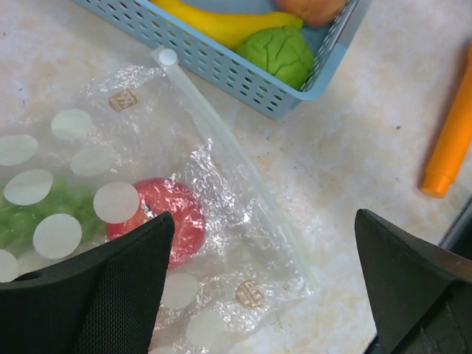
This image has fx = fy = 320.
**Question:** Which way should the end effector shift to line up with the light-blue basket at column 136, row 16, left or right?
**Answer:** Left

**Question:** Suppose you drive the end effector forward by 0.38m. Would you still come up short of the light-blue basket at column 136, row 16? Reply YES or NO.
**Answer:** NO

